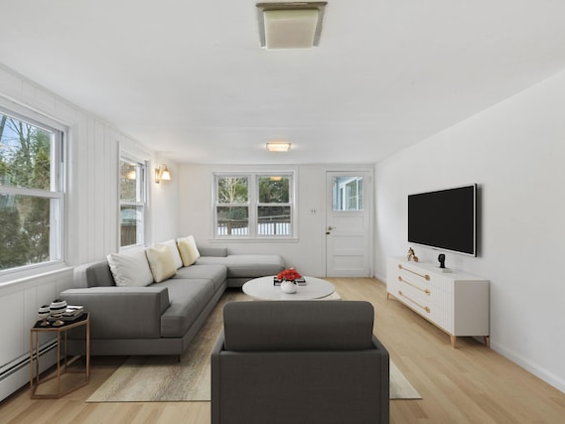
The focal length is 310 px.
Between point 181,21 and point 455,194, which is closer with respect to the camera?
point 181,21

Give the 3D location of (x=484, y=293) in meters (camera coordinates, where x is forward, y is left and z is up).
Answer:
(2.96, -1.87, -0.76)

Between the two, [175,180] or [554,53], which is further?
[175,180]

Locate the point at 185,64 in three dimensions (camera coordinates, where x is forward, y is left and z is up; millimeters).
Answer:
(2063, 647, 980)

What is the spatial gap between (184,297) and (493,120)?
3316 mm

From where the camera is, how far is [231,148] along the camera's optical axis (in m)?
4.65

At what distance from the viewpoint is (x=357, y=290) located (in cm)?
511

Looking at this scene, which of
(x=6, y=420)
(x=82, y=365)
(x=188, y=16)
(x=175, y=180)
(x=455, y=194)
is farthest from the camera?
(x=175, y=180)

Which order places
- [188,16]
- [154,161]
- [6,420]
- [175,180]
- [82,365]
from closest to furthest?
1. [188,16]
2. [6,420]
3. [82,365]
4. [154,161]
5. [175,180]

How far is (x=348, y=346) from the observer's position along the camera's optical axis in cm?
162

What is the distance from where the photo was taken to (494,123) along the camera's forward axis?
2.91 m

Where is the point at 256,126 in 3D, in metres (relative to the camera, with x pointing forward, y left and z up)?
(3.51, 0.29, 0.96)

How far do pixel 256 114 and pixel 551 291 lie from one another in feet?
9.27

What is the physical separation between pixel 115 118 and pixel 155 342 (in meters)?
2.26

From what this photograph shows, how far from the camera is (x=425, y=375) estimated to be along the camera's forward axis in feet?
8.08

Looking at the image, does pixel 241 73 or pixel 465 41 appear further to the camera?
pixel 241 73

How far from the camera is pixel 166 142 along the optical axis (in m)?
4.29

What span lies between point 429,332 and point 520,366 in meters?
0.85

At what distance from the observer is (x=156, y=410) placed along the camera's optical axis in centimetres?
200

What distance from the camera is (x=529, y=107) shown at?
100 inches

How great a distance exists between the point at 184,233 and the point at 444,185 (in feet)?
15.1

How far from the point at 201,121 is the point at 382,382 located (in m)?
2.87

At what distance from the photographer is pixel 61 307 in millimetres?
2289
